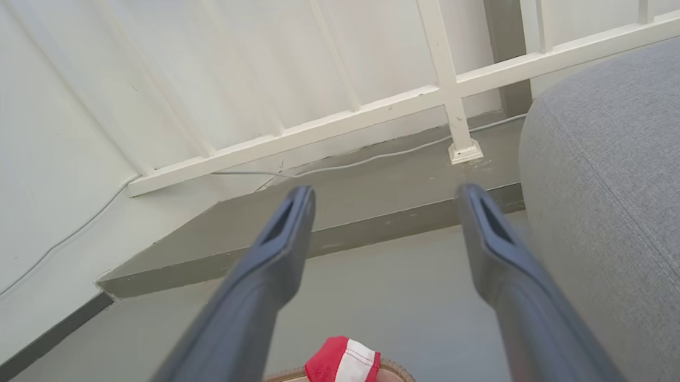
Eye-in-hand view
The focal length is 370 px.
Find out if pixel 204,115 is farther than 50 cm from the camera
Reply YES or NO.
YES
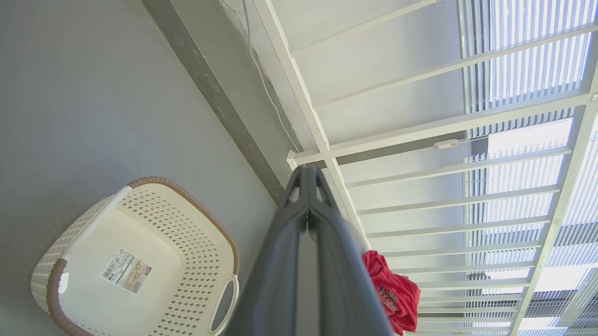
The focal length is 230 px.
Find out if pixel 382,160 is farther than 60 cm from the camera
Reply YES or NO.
YES
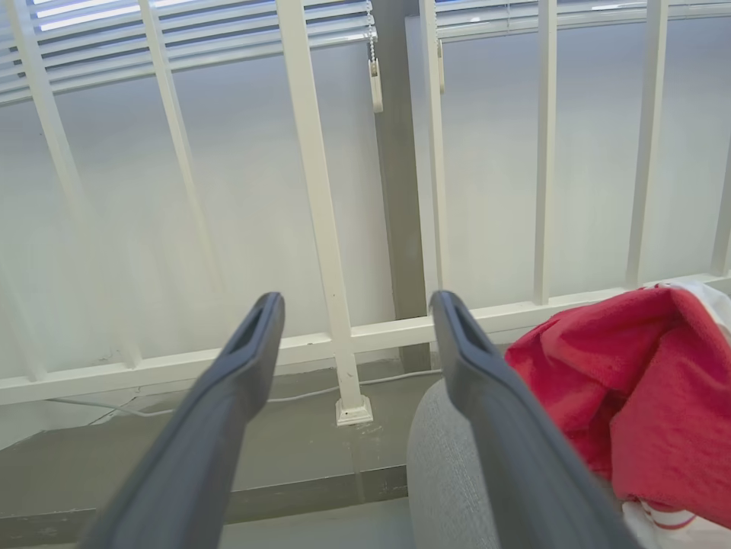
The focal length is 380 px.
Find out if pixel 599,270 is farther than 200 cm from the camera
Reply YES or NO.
NO
